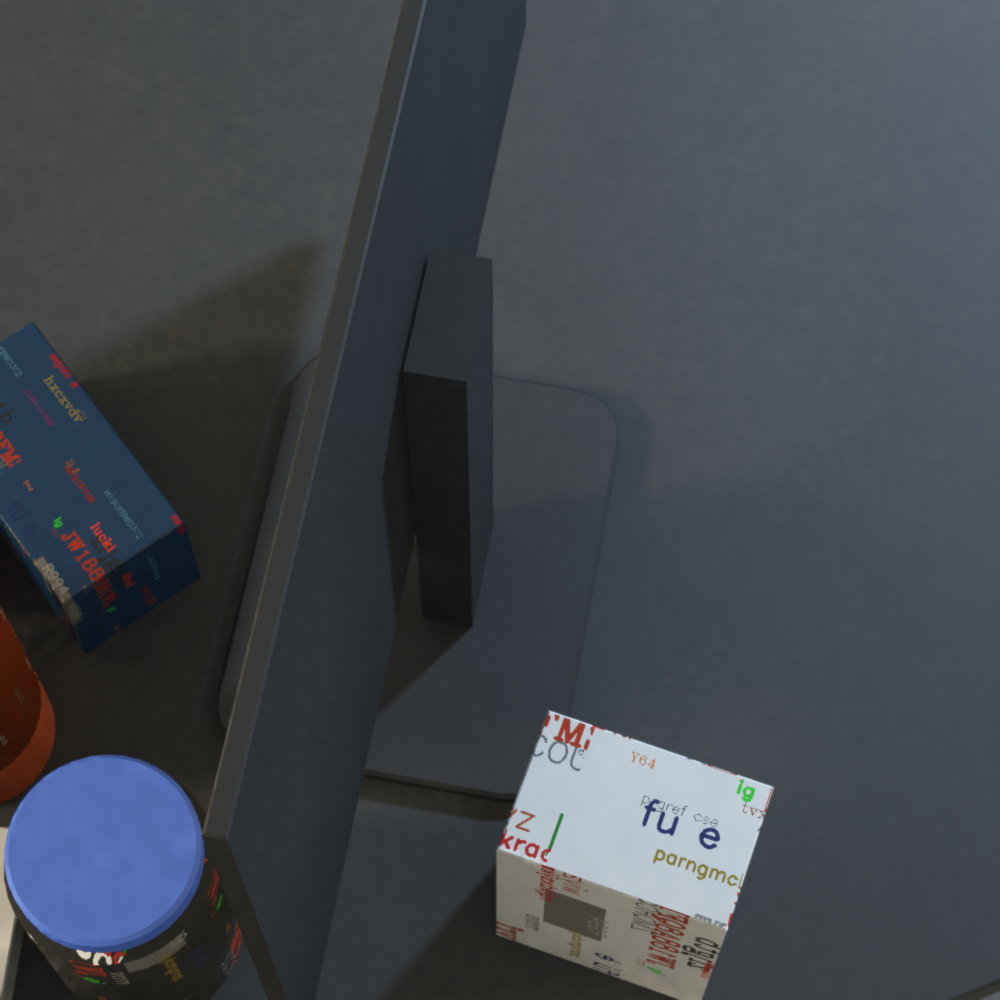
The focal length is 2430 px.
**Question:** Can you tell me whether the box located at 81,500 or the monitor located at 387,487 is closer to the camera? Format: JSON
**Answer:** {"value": "monitor"}

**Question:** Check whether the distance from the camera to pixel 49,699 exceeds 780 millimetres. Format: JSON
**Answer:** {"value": true}

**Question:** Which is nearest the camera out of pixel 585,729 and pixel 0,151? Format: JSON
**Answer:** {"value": "pixel 585,729"}

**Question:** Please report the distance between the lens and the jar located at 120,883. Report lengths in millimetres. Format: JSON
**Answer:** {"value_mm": 997}

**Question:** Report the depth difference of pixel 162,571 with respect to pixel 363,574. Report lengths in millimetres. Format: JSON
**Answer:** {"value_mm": 233}

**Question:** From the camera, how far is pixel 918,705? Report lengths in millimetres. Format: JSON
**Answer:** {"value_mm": 1184}

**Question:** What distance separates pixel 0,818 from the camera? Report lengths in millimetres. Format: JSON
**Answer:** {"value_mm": 1161}

